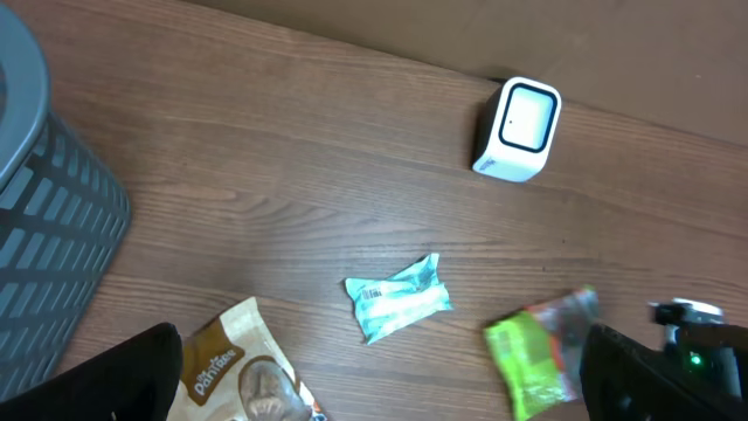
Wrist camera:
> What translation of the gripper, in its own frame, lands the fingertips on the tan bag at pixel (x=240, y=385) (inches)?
Left 5.8 inches, then down 10.7 inches, then forward 8.3 inches
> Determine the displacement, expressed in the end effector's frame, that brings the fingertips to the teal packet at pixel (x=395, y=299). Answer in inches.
Right 0.9 inches, then down 9.6 inches, then forward 12.6 inches
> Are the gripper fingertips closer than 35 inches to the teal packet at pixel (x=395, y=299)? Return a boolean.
True
